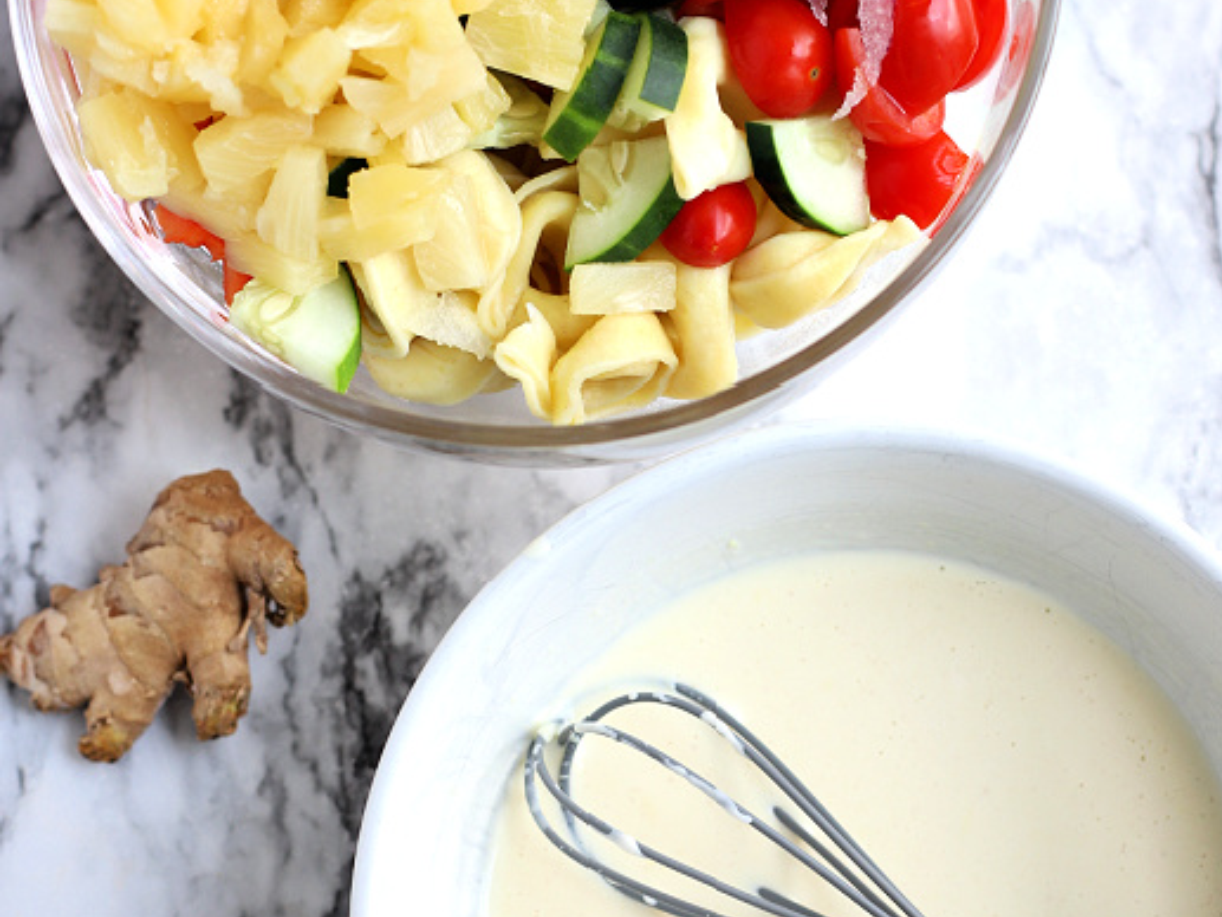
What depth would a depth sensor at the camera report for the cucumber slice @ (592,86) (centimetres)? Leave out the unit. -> 47.3
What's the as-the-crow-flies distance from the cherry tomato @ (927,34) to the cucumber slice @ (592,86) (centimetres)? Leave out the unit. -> 6.9
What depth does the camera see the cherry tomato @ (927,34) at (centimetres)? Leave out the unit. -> 47.7
